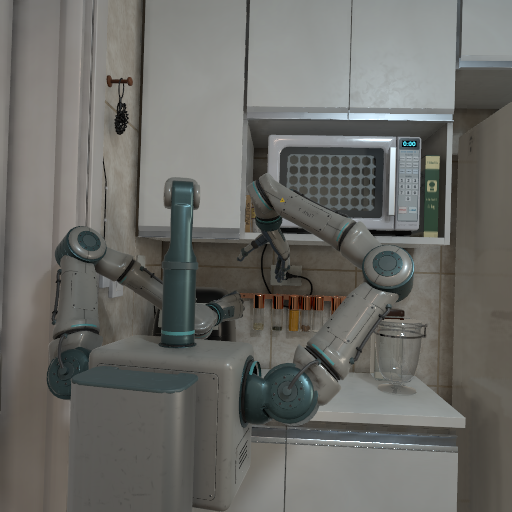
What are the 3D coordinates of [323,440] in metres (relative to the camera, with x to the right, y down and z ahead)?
(0.206, 0.563, 1.321)

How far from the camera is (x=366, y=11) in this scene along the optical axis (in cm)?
141.7

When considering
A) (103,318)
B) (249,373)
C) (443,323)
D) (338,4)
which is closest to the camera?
(249,373)

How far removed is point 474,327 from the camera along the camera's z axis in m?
1.482

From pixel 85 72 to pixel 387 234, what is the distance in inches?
39.76

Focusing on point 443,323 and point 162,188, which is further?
point 443,323

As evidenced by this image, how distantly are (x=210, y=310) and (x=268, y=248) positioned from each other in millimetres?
728

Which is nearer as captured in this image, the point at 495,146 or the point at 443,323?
the point at 495,146

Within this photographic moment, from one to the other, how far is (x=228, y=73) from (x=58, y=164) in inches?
25.57

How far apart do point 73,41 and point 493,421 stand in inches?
63.46

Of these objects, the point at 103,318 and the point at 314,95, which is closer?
the point at 103,318

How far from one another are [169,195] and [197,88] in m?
0.811

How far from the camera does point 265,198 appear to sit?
0.967m

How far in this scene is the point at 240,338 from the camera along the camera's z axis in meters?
1.808

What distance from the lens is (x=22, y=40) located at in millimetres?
1115

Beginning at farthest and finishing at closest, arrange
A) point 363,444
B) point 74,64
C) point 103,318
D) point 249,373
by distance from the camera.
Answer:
point 363,444
point 103,318
point 74,64
point 249,373

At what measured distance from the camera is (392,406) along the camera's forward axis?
53.93 inches

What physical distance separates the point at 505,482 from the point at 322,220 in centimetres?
100.6

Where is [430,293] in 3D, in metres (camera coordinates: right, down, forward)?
(0.715, 0.154, 1.771)

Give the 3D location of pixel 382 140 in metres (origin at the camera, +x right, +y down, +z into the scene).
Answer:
(0.407, -0.371, 1.391)

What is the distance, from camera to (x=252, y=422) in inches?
29.34

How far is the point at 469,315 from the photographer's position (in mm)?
1523

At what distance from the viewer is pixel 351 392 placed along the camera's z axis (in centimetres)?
150.5
